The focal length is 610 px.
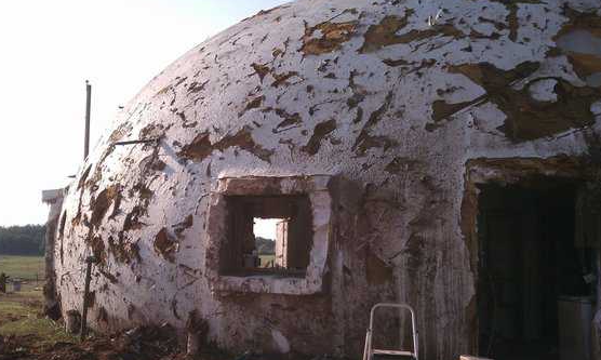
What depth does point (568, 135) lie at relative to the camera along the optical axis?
5.68m

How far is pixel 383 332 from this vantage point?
5659 millimetres

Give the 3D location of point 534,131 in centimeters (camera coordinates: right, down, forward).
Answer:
(220, -46, 568)

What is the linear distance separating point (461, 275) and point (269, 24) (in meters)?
4.14

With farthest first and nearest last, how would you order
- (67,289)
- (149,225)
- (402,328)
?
(67,289), (149,225), (402,328)

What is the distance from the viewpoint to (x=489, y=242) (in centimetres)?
772

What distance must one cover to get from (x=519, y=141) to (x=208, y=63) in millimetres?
4000

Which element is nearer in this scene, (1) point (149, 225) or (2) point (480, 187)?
(2) point (480, 187)

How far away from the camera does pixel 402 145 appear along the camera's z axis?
229 inches

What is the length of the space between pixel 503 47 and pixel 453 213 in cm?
195

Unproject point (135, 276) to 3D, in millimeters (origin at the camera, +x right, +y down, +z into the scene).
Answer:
(-1829, 1068, 6810)

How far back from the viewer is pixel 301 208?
9.12 metres

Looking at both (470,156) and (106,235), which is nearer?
(470,156)

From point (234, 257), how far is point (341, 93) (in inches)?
80.1

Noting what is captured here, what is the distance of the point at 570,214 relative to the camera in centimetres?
757

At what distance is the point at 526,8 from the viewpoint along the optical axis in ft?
22.2

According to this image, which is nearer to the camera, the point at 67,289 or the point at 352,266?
the point at 352,266

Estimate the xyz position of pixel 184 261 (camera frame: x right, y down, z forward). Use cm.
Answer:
(-121, 85, 640)

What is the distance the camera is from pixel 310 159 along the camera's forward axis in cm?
604

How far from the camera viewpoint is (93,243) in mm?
7522

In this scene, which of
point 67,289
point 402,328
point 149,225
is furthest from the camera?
point 67,289

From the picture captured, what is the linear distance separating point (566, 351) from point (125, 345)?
4.48 m

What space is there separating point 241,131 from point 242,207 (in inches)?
31.6
